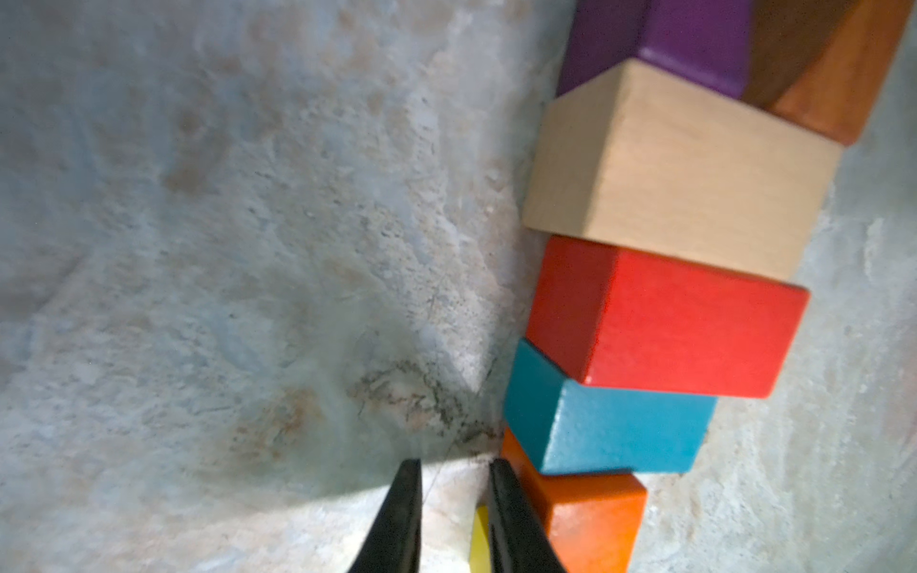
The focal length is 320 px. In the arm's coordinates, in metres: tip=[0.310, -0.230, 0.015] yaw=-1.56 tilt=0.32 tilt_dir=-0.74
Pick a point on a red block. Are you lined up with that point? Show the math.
Red block: at (641, 321)
Where the gripper would land: (448, 458)
Gap right in the image ≈ 0.037 m
Gap up in the image ≈ 0.049 m
Image right, in the arm's axes = (cos(yaw), sin(yaw)) = (cos(-1.56), sin(-1.56)) = (0.011, -1.000)
Image up, in the arm's axes = (-sin(yaw), cos(yaw)) = (1.000, 0.011)
Move = gap right × image right + gap up × image up = 0.037 × (0.011, -1.000) + 0.049 × (1.000, 0.011) = (0.049, -0.036) m
Goal = tip + move = (0.310, -0.230) + (0.049, -0.036) = (0.359, -0.266) m
Length of the move = √(0.049² + (-0.036)²) = 0.061 m
Lined up (within 0.02 m)? 0.061 ≥ 0.02, so no
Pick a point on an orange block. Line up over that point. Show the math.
Orange block: at (587, 508)
Where the gripper would land: (448, 458)
Gap right in the image ≈ 0.029 m
Gap up in the image ≈ 0.004 m
Image right, in the arm's axes = (cos(yaw), sin(yaw)) = (cos(-1.56), sin(-1.56)) = (0.011, -1.000)
Image up, in the arm's axes = (-sin(yaw), cos(yaw)) = (1.000, 0.011)
Move = gap right × image right + gap up × image up = 0.029 × (0.011, -1.000) + 0.004 × (1.000, 0.011) = (0.004, -0.029) m
Goal = tip + move = (0.310, -0.230) + (0.004, -0.029) = (0.314, -0.259) m
Length of the move = √(0.004² + (-0.029)²) = 0.029 m
Lined up before moving (within 0.02 m)? 0.029 ≥ 0.02, so no
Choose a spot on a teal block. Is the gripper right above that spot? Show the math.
Teal block: at (581, 428)
Where the gripper would land: (448, 458)
Gap right in the image ≈ 0.028 m
Gap up in the image ≈ 0.022 m
Image right, in the arm's axes = (cos(yaw), sin(yaw)) = (cos(-1.56), sin(-1.56)) = (0.011, -1.000)
Image up, in the arm's axes = (-sin(yaw), cos(yaw)) = (1.000, 0.011)
Move = gap right × image right + gap up × image up = 0.028 × (0.011, -1.000) + 0.022 × (1.000, 0.011) = (0.022, -0.028) m
Goal = tip + move = (0.310, -0.230) + (0.022, -0.028) = (0.332, -0.258) m
Length of the move = √(0.022² + (-0.028)²) = 0.036 m
Lined up (within 0.02 m)? 0.036 ≥ 0.02, so no
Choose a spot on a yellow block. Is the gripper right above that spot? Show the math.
Yellow block: at (479, 535)
Where the gripper would land: (448, 458)
Gap right in the image ≈ 0.009 m
Gap up in the image ≈ -0.026 m
Image right, in the arm's axes = (cos(yaw), sin(yaw)) = (cos(-1.56), sin(-1.56)) = (0.011, -1.000)
Image up, in the arm's axes = (-sin(yaw), cos(yaw)) = (1.000, 0.011)
Move = gap right × image right + gap up × image up = 0.009 × (0.011, -1.000) + (-0.026) × (1.000, 0.011) = (-0.026, -0.009) m
Goal = tip + move = (0.310, -0.230) + (-0.026, -0.009) = (0.284, -0.239) m
Length of the move = √((-0.026)² + (-0.009)²) = 0.028 m
Lined up (within 0.02 m)? 0.028 ≥ 0.02, so no
